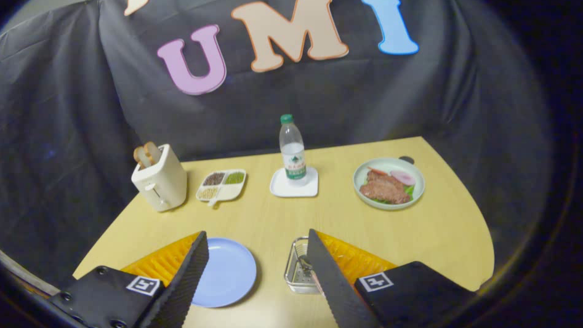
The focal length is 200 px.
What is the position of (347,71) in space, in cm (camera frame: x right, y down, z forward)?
(20.2, -35.2, 60.1)

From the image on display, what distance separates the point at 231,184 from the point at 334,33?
66.8cm

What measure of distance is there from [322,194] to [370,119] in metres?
0.387

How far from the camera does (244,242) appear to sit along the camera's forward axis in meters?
0.431

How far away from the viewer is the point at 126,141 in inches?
31.42

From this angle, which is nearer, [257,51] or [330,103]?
[257,51]

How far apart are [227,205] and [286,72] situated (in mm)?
530

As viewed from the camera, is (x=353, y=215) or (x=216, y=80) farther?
(x=216, y=80)

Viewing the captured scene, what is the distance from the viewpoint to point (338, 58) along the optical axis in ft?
1.886

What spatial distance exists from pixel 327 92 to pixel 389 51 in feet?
0.983

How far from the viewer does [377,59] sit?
1.827ft

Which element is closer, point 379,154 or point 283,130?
point 283,130

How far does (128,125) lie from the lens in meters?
0.792

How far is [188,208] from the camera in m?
0.557

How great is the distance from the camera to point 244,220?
0.497 m

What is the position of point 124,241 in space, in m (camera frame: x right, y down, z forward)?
(-0.509, 0.296, 0.424)

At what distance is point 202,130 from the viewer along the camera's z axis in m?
0.790
